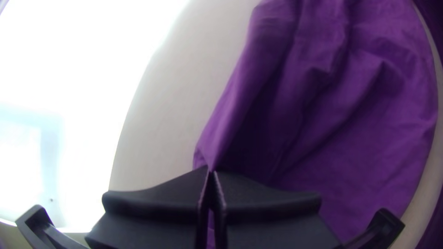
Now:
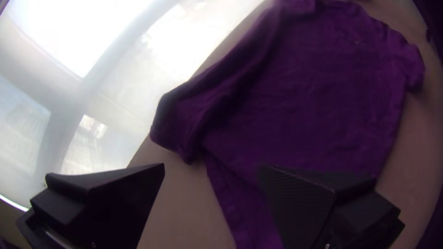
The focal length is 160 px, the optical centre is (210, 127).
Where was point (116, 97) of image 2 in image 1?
[89, 96]
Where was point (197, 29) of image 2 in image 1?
[153, 5]
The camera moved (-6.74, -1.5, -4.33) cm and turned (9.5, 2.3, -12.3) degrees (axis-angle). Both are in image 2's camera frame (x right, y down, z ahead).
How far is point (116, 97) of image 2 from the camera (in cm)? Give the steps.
Same point in image 1: (89, 96)
Lens distortion: too large to triangulate
Depth ≈ 40.0 cm
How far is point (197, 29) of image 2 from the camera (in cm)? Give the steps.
Same point in image 1: (153, 5)
Lens distortion: too large to triangulate
Depth ≈ 44.6 cm
